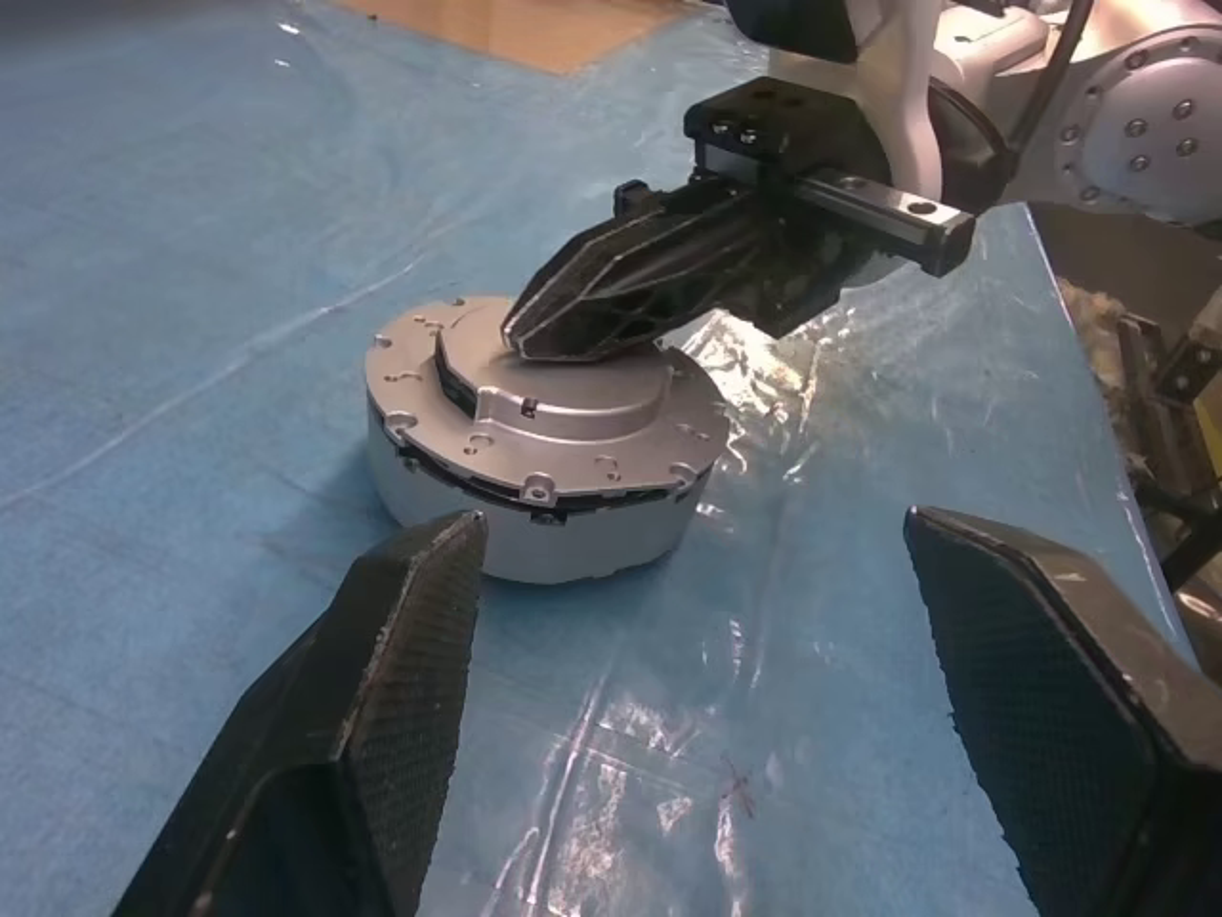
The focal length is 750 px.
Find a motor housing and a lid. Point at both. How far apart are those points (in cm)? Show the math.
Motor housing: pixel (516, 524), depth ≈ 16.9 cm
Lid: pixel (545, 411), depth ≈ 17.1 cm
Gap in the image plane ≈ 2.6 cm
Depth gap = 17.1 − 16.9 = 0.2 cm
Total distance = √(gap in the image plane² + depth gap²) = √(2.6² + 0.2²) = 2.6 cm
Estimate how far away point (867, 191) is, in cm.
16.6
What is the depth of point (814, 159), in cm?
17.7
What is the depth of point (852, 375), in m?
0.299
